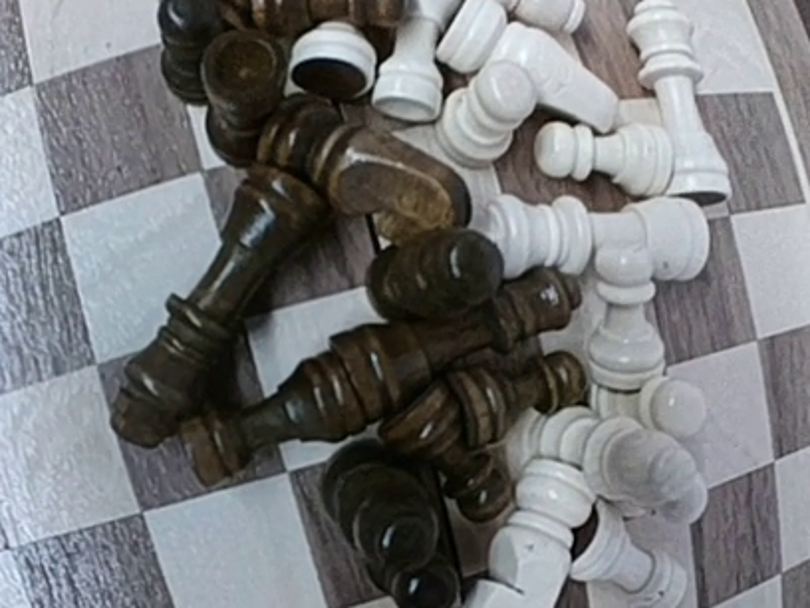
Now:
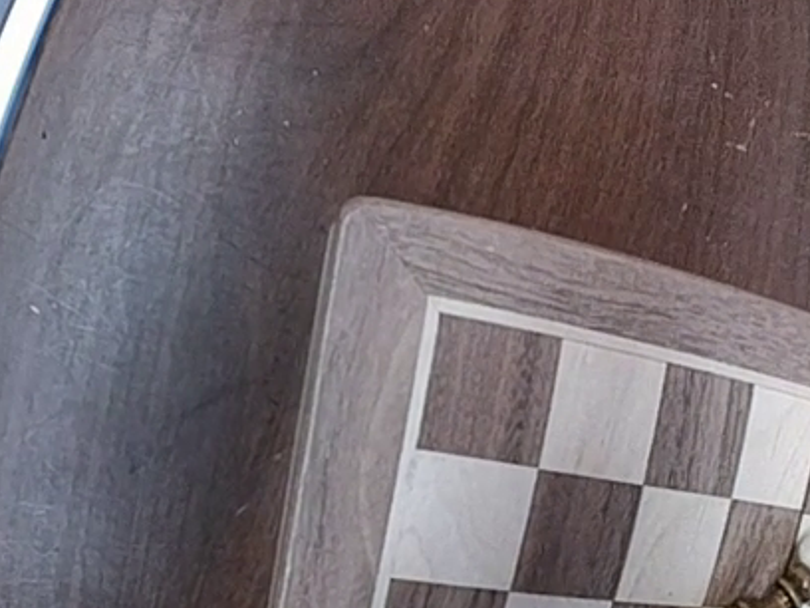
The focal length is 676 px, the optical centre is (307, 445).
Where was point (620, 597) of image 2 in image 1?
[40, 78]
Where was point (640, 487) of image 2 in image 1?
out of view
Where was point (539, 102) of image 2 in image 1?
out of view
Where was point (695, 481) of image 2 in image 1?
out of view
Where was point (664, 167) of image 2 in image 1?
out of view
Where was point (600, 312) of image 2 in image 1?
out of view
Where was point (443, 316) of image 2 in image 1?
out of view
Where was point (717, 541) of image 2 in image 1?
out of view
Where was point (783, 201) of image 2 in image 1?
out of view
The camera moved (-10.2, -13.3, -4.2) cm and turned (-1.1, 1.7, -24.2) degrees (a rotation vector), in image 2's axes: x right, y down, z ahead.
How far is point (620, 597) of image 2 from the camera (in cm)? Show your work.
In image 1: (40, 78)
Lens distortion: too large to triangulate
Depth ≈ 15.7 cm
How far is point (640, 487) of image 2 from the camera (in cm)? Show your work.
In image 1: out of view, so can't triangulate
Depth ≈ 15.2 cm
